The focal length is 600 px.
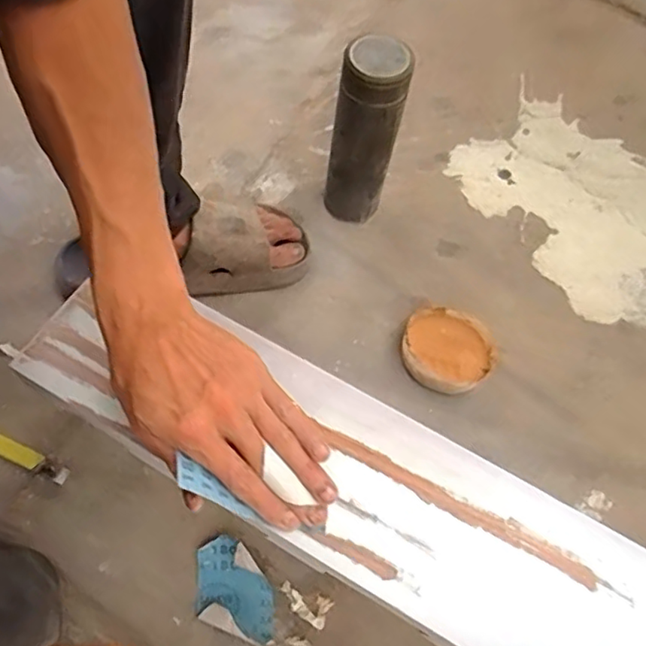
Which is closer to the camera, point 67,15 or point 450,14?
point 67,15

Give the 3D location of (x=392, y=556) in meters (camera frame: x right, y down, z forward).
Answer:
(0.045, 0.154, 0.390)

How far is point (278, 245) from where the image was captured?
0.690 meters

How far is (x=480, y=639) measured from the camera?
367mm

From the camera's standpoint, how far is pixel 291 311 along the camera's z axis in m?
0.678

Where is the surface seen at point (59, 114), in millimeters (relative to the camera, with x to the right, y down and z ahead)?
(-150, -118, 342)

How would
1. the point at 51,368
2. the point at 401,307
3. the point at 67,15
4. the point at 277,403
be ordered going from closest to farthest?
the point at 67,15 < the point at 277,403 < the point at 51,368 < the point at 401,307

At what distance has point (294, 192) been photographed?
77.5cm

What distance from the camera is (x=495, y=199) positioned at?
2.618 feet

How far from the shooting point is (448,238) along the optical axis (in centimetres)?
75.8

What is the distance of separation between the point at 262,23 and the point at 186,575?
0.785m

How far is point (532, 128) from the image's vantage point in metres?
0.852

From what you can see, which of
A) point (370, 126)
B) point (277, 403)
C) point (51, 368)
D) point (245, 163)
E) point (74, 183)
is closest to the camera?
point (74, 183)

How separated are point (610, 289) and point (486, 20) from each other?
48.3 cm

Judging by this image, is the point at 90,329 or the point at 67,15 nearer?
the point at 67,15

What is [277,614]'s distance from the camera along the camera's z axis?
532mm

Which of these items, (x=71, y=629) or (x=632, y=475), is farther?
(x=632, y=475)

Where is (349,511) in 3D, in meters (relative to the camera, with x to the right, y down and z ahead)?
(0.018, 0.128, 0.402)

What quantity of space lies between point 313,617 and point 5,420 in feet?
1.172

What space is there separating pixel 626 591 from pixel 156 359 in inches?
13.20

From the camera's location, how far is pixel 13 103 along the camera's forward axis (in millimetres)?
776

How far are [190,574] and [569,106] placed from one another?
0.786 meters

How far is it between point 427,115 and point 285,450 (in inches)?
24.50
